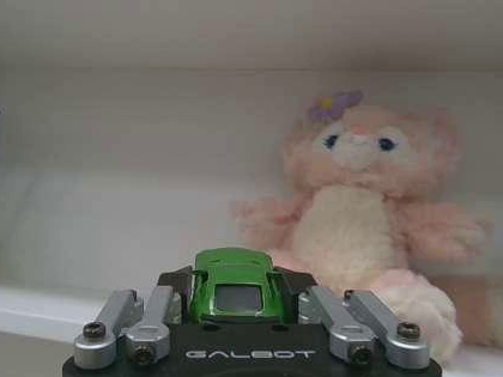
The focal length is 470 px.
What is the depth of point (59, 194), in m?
0.682
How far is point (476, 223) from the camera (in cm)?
42.8
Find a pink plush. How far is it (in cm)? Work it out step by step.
Position in the image: (364, 166)
Edges: (285, 145), (474, 256)
Apparent size = sqrt((474 - 285)^2 + (256 - 145)^2) = 219 px
Actual size ≈ 23.3 cm
Distance = focal length * actual size / apparent size = 470 * 23.3 / 219 = 50.0 cm
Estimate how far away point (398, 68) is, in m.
0.596
